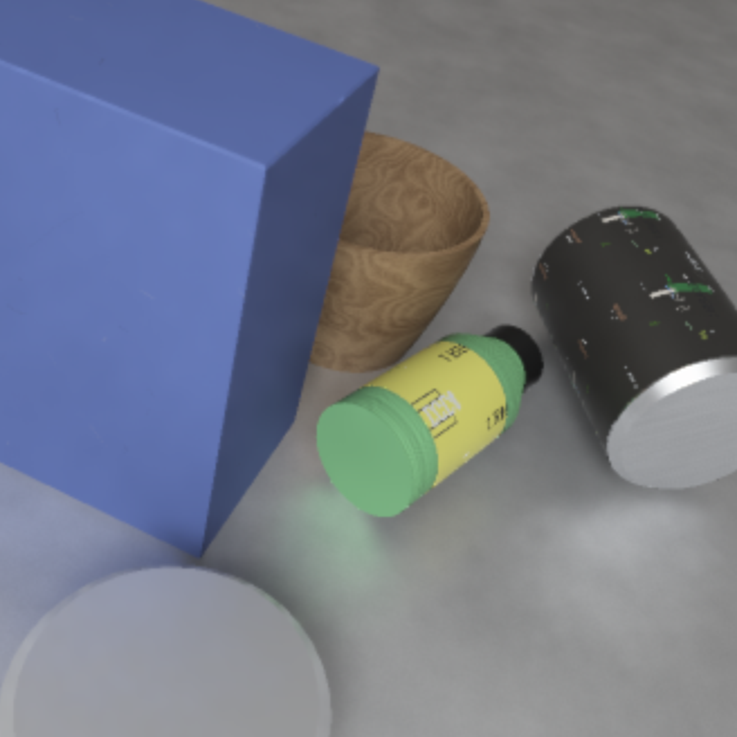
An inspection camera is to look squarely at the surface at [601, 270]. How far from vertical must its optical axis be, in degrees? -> approx. 48 degrees
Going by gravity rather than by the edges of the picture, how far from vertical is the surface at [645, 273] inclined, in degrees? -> approx. 65 degrees
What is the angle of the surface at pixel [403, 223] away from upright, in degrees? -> approx. 12 degrees
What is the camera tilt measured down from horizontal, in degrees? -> approx. 40 degrees
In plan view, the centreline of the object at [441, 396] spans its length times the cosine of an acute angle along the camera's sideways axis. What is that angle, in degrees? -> approx. 48 degrees
